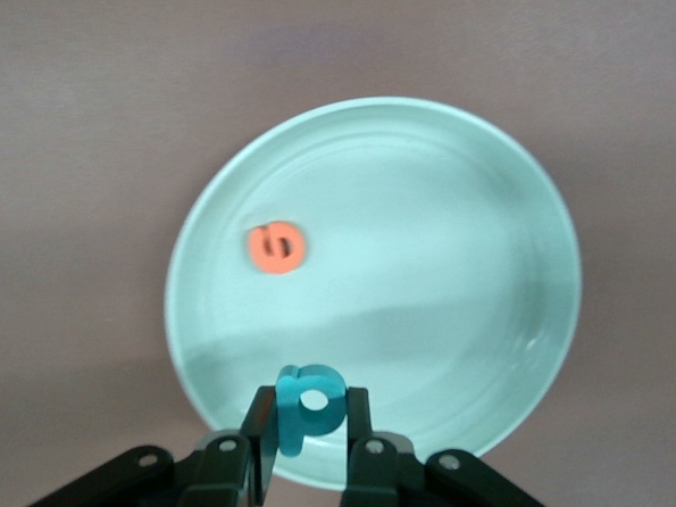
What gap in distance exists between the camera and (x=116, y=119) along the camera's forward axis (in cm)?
20.0

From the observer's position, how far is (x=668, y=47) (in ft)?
0.707

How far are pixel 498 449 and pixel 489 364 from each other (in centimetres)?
6.6

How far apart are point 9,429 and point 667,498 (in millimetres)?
405

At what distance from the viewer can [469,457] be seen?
0.110 metres

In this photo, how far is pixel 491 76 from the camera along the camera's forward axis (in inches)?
8.31

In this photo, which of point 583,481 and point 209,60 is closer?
point 209,60

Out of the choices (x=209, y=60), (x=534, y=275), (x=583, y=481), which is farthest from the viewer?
(x=583, y=481)

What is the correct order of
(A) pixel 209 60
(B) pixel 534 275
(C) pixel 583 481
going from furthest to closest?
(C) pixel 583 481, (B) pixel 534 275, (A) pixel 209 60

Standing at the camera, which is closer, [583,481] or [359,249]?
[359,249]

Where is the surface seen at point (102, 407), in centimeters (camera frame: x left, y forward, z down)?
(12.6, 23.6, 8.3)

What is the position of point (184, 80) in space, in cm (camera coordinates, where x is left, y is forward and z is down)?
(6.9, 19.9, -7.8)

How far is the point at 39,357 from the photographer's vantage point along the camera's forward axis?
8.86 inches

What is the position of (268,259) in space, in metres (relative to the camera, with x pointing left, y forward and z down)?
(0.033, 0.212, 0.003)

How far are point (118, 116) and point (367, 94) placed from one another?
0.377 feet

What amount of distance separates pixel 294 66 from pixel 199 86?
4.4 centimetres

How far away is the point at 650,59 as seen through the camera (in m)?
0.216

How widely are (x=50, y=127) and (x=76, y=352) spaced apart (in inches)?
4.40

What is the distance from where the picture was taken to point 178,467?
116 mm

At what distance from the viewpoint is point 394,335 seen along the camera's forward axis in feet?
0.772

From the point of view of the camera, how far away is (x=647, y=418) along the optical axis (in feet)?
0.891

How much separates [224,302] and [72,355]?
0.087 m

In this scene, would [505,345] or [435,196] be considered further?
[505,345]
